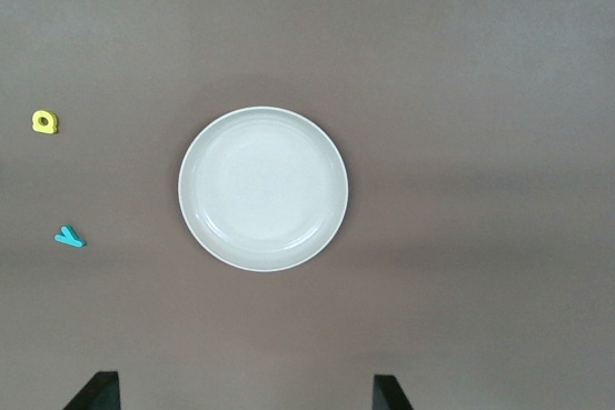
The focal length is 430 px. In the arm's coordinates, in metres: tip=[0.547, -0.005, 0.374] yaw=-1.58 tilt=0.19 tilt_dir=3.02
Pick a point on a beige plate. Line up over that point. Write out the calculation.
Beige plate: at (264, 187)
Spot straight below the gripper: (272, 184)
Gap right in the picture ≈ -0.010 m
Gap up in the picture ≈ -0.003 m
Picture right, in the arm's axes = (cos(yaw), sin(yaw)) = (cos(-1.58), sin(-1.58)) = (-0.009, -1.000)
Picture up, in the arm's axes = (-sin(yaw), cos(yaw)) = (1.000, -0.009)
Move = gap right × picture right + gap up × picture up = -0.010 × (-0.009, -1.000) + (-0.003) × (1.000, -0.009) = (-0.003, 0.010) m
Target = tip + move = (0.547, -0.005) + (-0.003, 0.010) = (0.544, 0.005) m
Length of the move = √((-0.003)² + 0.010²) = 0.010 m
Lined up before the move (within 0.02 m)? 0.010 < 0.02, so yes
